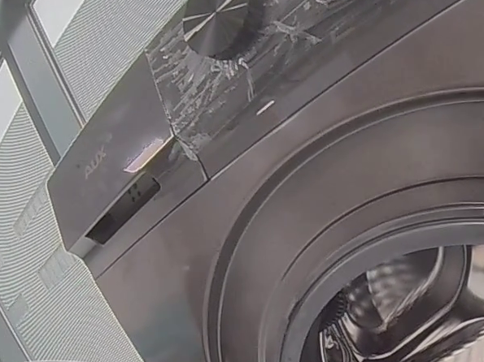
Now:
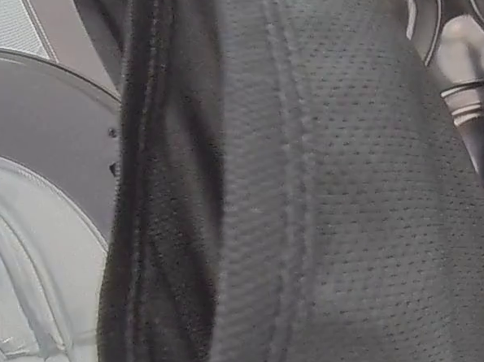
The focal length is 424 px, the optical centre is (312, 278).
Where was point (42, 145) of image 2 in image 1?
out of view
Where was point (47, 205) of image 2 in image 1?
out of view
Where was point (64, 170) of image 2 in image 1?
out of view
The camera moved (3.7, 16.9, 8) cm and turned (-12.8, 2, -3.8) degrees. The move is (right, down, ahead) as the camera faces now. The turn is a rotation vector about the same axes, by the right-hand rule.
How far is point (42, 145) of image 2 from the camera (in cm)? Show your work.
Same point in image 1: out of view, so can't triangulate
Depth ≈ 27.0 cm
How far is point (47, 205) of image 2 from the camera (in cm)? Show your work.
Same point in image 1: out of view, so can't triangulate
Depth ≈ 27.6 cm
